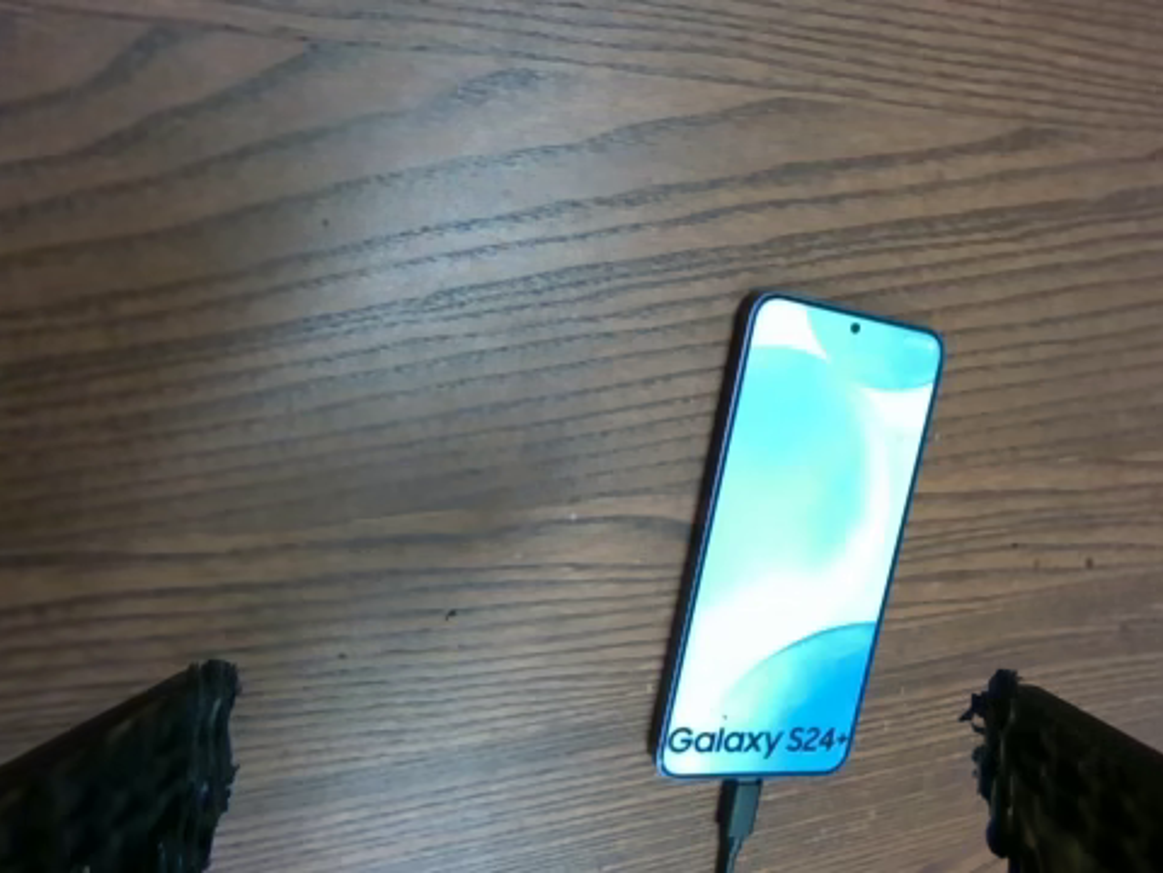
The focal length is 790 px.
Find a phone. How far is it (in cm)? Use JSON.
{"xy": [837, 367], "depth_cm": 24.6}
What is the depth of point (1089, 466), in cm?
30.7
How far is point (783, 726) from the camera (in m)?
0.265
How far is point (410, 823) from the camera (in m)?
0.233
